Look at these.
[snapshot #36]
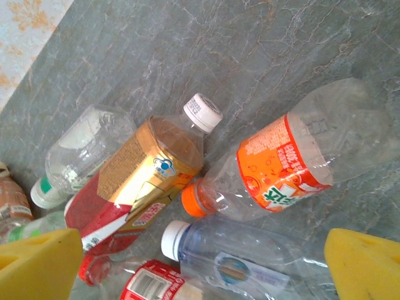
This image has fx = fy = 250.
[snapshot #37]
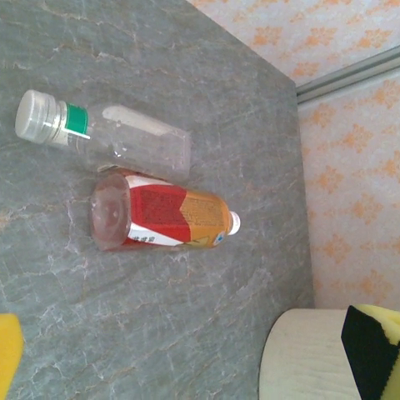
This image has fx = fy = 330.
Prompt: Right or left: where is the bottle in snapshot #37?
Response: left

